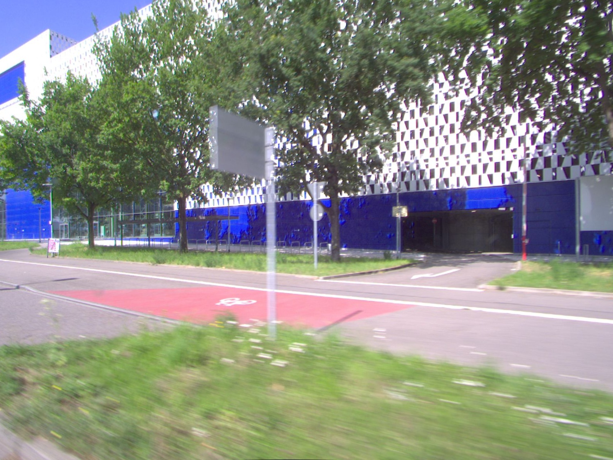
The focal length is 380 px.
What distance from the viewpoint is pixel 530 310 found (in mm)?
7241

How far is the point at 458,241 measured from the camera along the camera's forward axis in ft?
119

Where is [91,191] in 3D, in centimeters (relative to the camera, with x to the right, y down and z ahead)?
(-1714, -295, 2922)

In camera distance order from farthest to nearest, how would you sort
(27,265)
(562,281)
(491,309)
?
1. (27,265)
2. (562,281)
3. (491,309)

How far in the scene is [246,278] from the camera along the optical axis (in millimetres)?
12547

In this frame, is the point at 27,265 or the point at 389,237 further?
the point at 389,237

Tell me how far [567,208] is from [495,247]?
10.3 meters

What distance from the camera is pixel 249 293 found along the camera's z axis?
9758 millimetres

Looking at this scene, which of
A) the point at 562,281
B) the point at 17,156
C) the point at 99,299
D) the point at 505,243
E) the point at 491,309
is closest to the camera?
the point at 491,309

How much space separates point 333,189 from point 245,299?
443 inches

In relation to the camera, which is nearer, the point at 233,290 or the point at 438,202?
the point at 233,290

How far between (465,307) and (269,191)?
4898mm

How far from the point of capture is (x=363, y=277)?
516 inches

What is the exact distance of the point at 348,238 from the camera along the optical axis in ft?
106

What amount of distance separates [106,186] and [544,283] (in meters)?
29.2

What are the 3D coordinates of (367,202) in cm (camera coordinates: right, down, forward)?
(501, -217, 3152)

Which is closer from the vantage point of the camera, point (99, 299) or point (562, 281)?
point (99, 299)

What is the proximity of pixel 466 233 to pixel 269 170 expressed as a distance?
34083 mm

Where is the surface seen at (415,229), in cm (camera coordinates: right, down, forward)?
(1338, -6, 4721)

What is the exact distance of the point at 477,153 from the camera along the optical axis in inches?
1076

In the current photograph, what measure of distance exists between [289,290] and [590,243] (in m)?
22.7

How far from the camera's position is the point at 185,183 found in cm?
2232

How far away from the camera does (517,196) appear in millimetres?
26178
